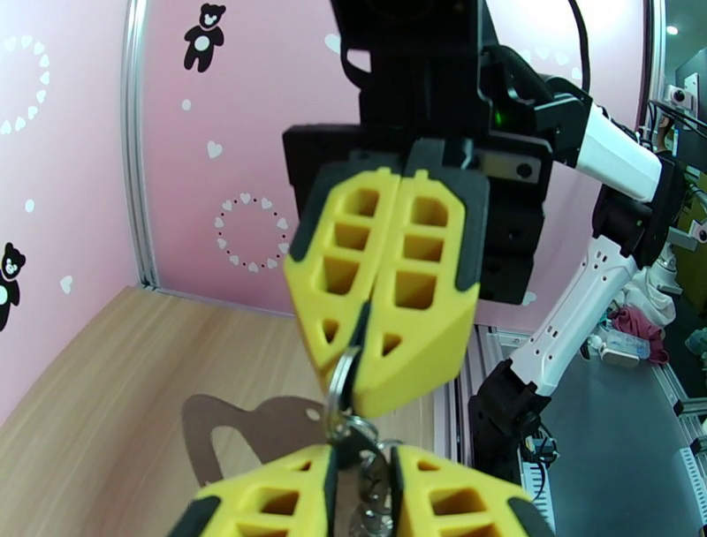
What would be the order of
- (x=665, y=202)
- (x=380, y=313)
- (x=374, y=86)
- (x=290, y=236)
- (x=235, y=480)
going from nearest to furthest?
(x=235, y=480), (x=380, y=313), (x=374, y=86), (x=665, y=202), (x=290, y=236)

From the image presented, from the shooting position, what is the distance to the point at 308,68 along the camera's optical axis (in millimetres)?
577

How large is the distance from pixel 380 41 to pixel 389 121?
47 mm

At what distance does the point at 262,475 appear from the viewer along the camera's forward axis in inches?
2.76

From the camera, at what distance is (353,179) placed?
0.109 metres

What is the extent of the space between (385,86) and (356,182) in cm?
4.9

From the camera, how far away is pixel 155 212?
0.751 meters

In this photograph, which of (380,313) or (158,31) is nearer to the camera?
(380,313)

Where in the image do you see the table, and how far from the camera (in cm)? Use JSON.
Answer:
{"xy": [107, 397], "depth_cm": 46.5}

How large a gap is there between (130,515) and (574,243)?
86.6cm

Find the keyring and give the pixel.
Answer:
(338, 379)

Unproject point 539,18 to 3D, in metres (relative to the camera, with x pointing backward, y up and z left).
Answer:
(-0.470, 0.460, -0.316)

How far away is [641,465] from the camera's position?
40.6 centimetres

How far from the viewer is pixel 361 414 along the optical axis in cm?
8.3

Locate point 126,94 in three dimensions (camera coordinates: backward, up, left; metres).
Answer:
(-0.605, 0.401, 0.519)

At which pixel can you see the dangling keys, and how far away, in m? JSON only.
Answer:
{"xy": [373, 495], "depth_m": 0.091}

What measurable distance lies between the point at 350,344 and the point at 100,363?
2.169 feet

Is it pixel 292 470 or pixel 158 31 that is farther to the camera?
pixel 158 31

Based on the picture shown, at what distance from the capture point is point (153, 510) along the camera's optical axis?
12.86 inches

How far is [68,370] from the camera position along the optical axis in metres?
0.489
